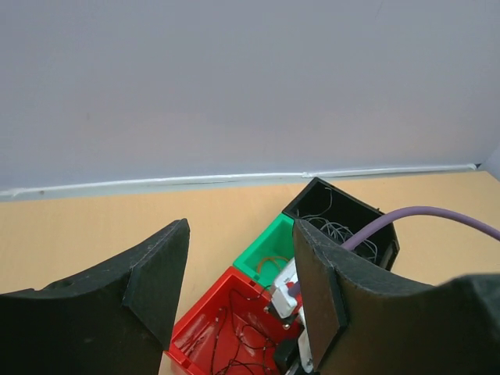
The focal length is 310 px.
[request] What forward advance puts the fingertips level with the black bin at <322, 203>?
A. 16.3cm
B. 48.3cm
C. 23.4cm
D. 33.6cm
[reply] C. 23.4cm
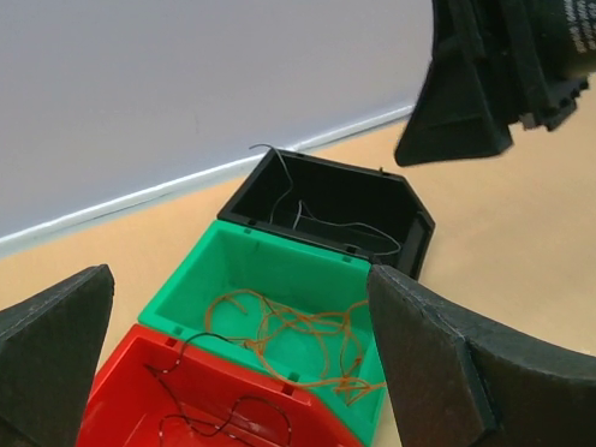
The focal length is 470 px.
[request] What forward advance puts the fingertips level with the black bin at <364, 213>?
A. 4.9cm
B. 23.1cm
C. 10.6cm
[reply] B. 23.1cm
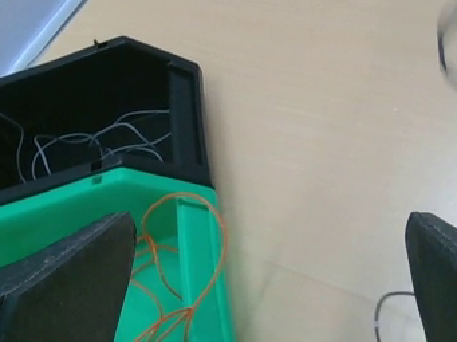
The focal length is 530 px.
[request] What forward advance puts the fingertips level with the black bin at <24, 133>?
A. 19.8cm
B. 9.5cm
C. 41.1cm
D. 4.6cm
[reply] A. 19.8cm
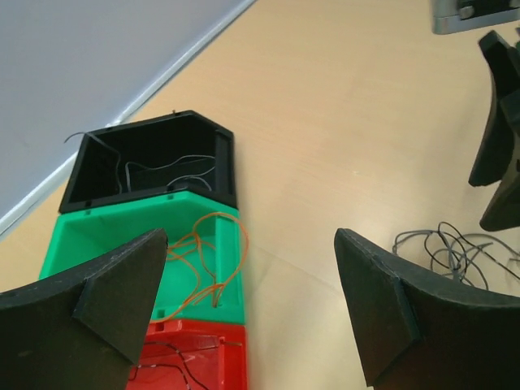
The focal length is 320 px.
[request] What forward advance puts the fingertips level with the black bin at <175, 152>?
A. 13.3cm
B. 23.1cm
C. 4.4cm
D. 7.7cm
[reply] B. 23.1cm
